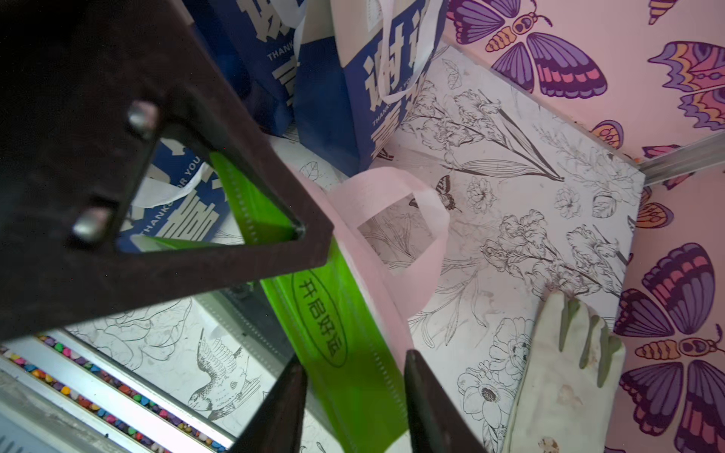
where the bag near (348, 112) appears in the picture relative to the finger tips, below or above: Above
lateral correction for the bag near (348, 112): Left
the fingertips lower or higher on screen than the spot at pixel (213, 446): Higher
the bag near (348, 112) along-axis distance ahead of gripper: 23.2 centimeters
